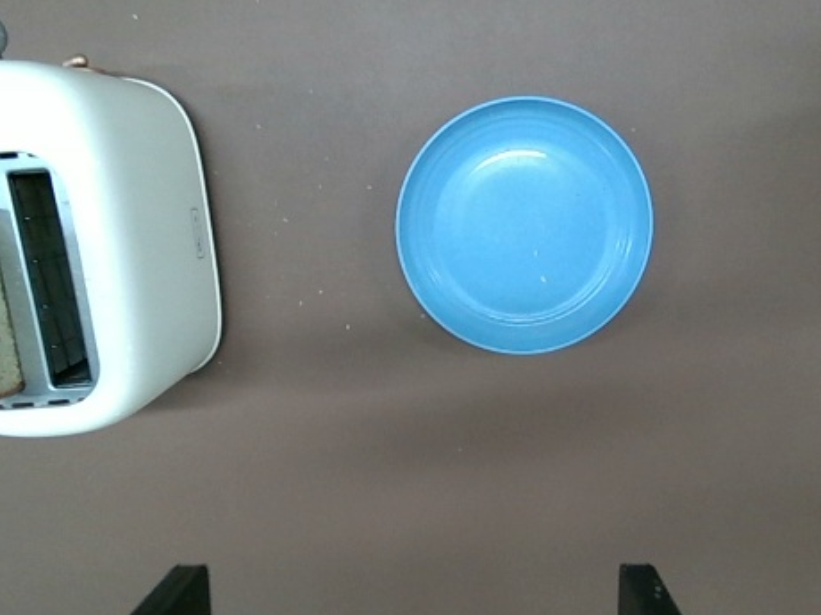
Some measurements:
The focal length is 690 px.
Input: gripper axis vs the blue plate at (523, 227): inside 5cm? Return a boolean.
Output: False
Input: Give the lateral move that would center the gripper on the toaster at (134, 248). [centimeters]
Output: Left 18.6cm.
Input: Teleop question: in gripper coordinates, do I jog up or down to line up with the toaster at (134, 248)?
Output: Up.
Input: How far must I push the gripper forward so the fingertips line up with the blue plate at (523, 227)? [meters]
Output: Roughly 0.394m.
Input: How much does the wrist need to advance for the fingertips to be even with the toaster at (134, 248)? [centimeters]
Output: Roughly 25.6cm.
